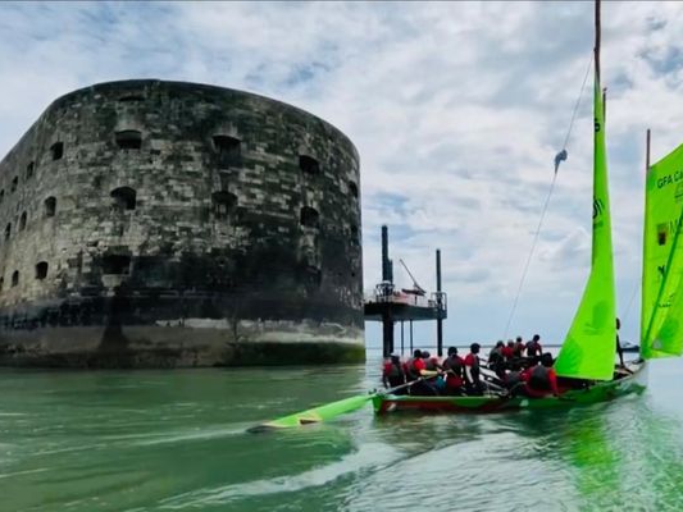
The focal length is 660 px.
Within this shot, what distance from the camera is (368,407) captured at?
11.0 metres

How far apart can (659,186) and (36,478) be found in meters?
13.6

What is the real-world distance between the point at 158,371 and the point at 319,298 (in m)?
6.82

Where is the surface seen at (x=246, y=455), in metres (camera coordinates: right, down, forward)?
(-1.00, 2.10, 6.98)

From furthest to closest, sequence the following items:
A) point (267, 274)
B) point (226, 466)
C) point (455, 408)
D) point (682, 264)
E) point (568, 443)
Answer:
point (267, 274)
point (682, 264)
point (455, 408)
point (568, 443)
point (226, 466)

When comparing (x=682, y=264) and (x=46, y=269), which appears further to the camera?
(x=46, y=269)

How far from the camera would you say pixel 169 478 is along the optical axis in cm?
590

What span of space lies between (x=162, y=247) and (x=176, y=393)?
912cm

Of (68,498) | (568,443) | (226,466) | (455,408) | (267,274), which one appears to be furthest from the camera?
(267,274)

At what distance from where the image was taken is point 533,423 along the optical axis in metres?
9.48

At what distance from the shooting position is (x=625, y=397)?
12.9 m

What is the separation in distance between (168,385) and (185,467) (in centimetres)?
863

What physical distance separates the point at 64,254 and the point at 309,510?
18.9 meters

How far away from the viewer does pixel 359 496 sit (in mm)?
5551

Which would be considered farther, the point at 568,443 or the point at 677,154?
the point at 677,154

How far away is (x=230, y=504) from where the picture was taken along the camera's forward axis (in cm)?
518

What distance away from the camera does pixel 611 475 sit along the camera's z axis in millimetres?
6445

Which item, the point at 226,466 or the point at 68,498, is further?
the point at 226,466

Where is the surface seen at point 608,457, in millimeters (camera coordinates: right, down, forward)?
(2927, 2217, 7290)

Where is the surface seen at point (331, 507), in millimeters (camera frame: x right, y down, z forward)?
(-81, 1977, 5203)

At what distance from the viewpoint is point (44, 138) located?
24.2 metres

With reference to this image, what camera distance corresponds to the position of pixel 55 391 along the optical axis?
13.4 meters

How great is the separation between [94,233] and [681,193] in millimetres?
16920
